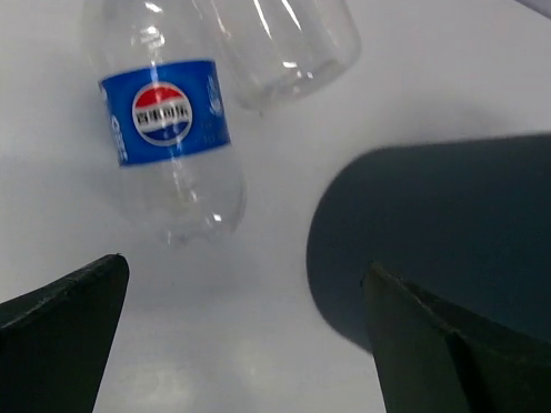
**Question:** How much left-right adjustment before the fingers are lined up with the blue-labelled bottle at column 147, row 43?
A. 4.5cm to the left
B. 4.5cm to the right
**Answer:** A

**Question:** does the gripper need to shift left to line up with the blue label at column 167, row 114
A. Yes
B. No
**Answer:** A

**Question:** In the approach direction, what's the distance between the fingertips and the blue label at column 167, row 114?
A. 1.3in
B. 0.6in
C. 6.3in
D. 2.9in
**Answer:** D

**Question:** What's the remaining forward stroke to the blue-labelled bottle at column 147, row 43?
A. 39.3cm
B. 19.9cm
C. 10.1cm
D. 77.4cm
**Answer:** C

